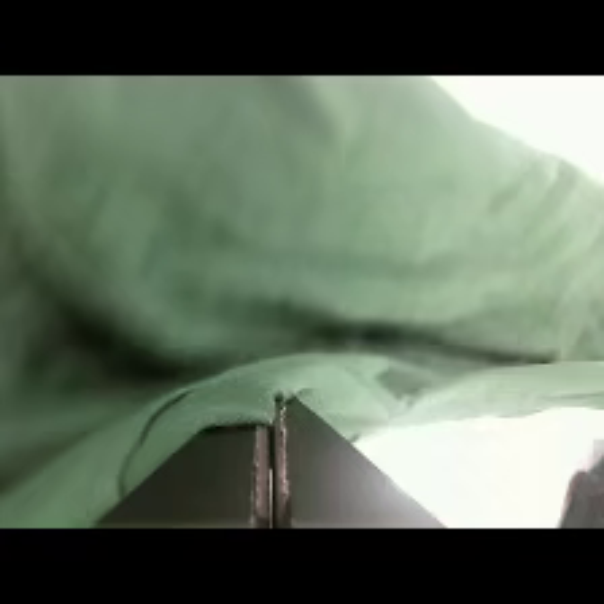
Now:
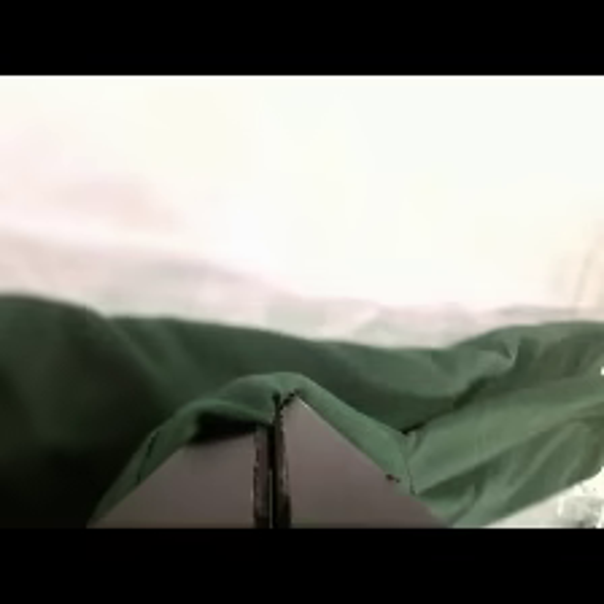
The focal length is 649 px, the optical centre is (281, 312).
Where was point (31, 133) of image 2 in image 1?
out of view
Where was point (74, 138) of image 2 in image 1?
out of view
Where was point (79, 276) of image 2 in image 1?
out of view
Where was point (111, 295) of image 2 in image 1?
out of view
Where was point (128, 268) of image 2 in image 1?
out of view
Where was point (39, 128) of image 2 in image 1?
out of view
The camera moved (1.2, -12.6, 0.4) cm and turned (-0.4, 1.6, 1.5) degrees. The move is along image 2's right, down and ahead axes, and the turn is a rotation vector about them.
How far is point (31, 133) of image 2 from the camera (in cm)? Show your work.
Match in image 1: out of view, so can't triangulate
Depth by eye: about 18.2 cm
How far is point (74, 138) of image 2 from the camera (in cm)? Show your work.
Match in image 1: out of view, so can't triangulate
Depth by eye: about 19.1 cm
